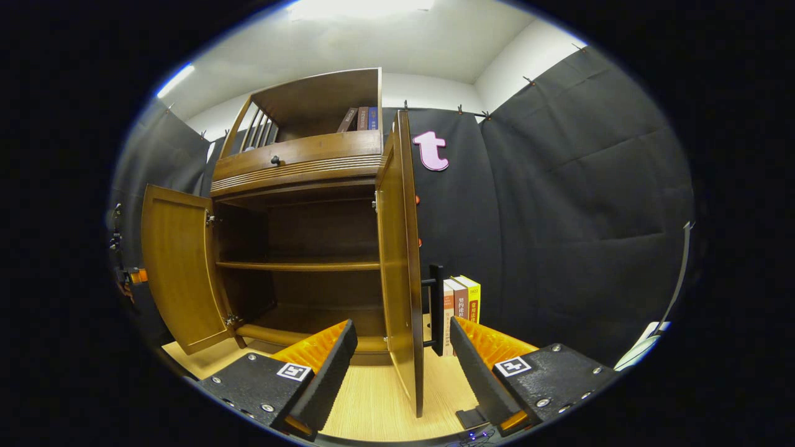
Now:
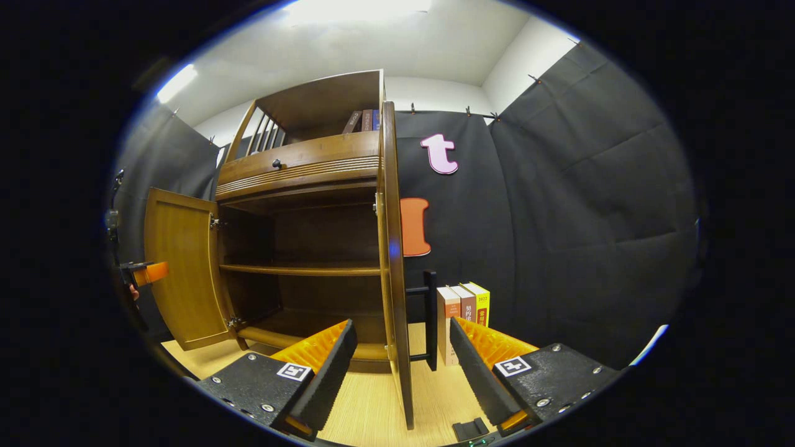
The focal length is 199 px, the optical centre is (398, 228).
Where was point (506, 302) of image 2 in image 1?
[494, 295]
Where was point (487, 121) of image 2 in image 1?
[478, 120]
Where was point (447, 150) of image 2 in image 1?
[438, 147]
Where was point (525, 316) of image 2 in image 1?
[513, 309]
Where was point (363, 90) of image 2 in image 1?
[359, 88]
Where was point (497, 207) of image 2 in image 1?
[485, 204]
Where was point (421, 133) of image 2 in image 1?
[413, 130]
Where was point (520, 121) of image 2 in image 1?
[511, 121]
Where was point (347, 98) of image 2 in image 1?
[343, 95]
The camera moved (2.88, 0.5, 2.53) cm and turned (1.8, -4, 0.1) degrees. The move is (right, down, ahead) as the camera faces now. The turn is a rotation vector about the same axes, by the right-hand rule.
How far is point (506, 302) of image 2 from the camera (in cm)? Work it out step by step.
In image 1: (494, 295)
Lens distortion: too large to triangulate
Estimated depth ≈ 98.5 cm
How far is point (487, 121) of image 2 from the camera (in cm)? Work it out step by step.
In image 1: (478, 120)
Lens distortion: too large to triangulate
Estimated depth ≈ 119.1 cm
